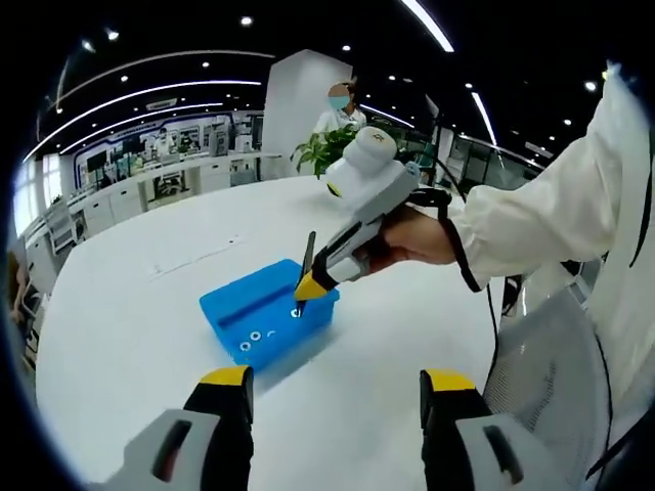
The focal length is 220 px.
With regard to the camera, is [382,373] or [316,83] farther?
[316,83]

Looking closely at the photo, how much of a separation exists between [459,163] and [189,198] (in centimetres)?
520.5

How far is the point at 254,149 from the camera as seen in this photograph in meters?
2.621

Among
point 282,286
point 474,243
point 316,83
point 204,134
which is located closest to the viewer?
point 474,243

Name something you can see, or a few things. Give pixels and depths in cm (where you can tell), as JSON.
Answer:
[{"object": "tweezers", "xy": [308, 256]}, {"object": "blue container", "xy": [236, 306], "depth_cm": 30.0}]

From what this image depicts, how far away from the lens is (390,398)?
0.223 meters

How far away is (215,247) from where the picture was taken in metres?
0.461

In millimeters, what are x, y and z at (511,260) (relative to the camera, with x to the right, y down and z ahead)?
(190, -2, 182)

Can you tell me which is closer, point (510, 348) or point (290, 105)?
point (510, 348)

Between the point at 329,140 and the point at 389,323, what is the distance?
600mm

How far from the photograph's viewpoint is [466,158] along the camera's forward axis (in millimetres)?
3936

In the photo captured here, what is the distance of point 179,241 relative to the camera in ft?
1.522

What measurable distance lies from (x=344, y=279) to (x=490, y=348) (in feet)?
0.980

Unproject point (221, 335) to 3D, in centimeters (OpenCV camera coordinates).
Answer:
(-13.4, 8.4, 21.5)

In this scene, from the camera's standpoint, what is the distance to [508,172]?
11.285 feet

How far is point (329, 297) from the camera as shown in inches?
11.61

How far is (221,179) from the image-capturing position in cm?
202.8

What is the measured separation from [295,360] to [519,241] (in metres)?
0.303
